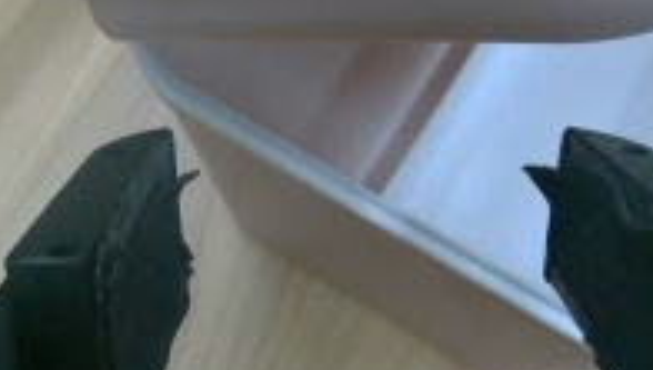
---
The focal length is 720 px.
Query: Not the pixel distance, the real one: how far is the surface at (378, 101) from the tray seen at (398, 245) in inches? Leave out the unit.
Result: 1.8
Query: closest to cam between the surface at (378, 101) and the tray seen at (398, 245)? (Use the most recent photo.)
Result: tray seen at (398, 245)
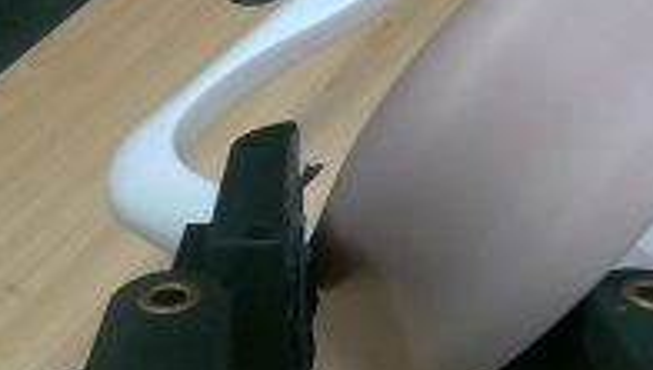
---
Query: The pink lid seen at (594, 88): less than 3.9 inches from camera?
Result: Yes
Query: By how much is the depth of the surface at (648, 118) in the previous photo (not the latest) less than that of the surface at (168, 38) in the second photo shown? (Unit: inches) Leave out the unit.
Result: 10.7
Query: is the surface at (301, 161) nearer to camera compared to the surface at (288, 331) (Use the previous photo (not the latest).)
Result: Yes
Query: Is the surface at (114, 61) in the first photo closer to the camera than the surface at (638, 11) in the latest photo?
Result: No
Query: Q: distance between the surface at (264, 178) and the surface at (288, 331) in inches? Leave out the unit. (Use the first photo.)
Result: 4.1
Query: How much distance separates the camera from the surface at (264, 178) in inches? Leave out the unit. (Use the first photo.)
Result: 7.7
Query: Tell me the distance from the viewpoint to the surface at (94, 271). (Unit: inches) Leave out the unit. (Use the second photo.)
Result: 14.9
